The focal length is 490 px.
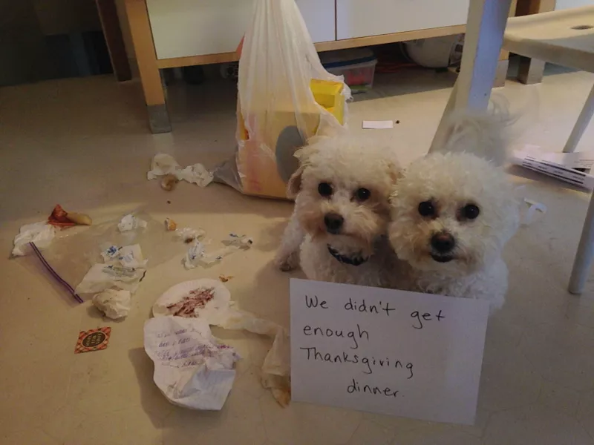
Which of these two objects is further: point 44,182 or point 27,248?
point 44,182

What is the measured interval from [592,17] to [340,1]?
2.61ft

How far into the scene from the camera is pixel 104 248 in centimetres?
110

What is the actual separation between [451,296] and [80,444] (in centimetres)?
58

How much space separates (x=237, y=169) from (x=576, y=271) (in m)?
0.82

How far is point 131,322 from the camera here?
0.91 metres

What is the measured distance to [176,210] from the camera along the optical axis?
1.24 metres

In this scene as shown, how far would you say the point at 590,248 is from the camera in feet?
2.78

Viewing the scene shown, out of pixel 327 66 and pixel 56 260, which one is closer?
pixel 56 260

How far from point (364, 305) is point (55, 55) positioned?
8.84 ft

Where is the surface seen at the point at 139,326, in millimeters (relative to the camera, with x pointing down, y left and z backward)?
(190, 288, -894)

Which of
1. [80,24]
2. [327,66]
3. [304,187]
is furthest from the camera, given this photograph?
[80,24]

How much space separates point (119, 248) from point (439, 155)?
723mm

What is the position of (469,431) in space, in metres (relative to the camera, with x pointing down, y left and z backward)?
(0.29, -0.24, -0.69)

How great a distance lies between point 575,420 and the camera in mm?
693

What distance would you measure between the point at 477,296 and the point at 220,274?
507 mm

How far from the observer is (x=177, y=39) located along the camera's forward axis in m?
1.54

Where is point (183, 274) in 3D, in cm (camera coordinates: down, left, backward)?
(11, 24, -102)

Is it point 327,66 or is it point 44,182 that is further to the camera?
point 327,66

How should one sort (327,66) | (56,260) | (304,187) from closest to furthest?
(304,187)
(56,260)
(327,66)

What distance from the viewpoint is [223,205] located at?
1.25 m

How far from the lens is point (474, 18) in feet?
2.81

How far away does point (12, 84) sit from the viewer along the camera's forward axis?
2.23 metres
